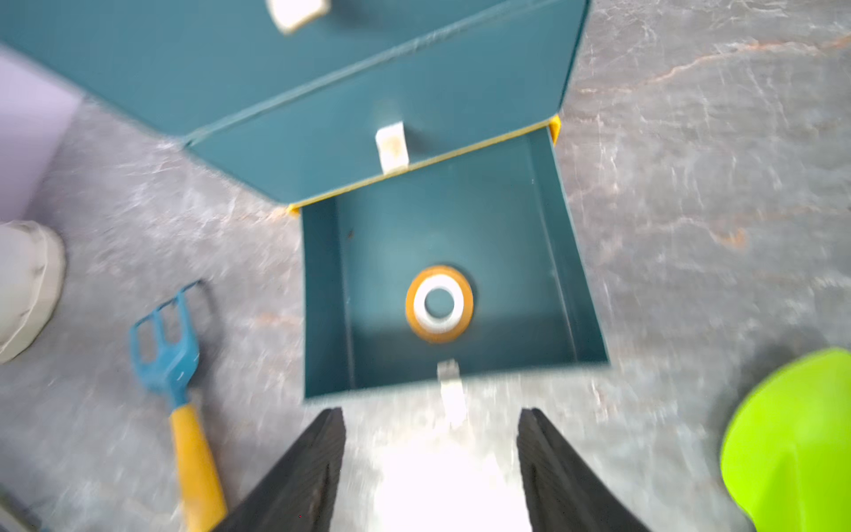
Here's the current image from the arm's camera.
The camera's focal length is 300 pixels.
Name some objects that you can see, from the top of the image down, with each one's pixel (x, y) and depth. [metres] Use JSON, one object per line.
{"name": "teal drawer cabinet", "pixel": [406, 138], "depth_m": 0.164}
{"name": "orange and white ring", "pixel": [432, 329], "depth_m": 0.238}
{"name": "blue toy garden fork", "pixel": [169, 374], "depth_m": 0.267}

